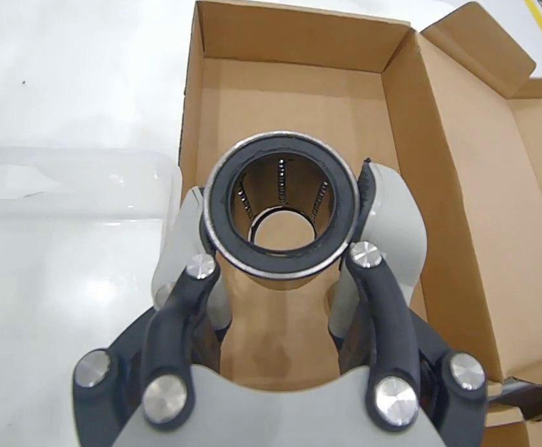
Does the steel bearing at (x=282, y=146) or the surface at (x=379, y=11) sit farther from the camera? surface at (x=379, y=11)
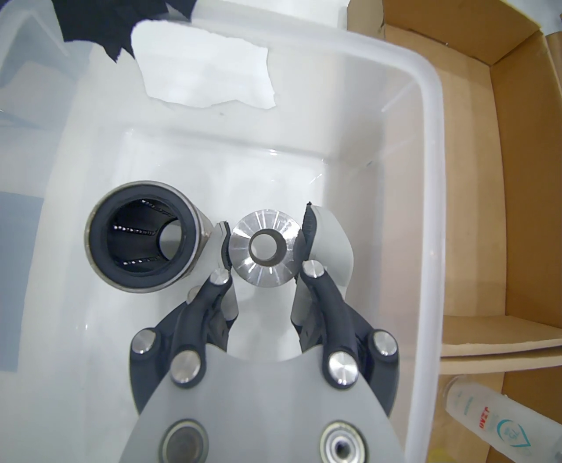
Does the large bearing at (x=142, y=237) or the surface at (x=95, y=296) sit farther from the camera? surface at (x=95, y=296)
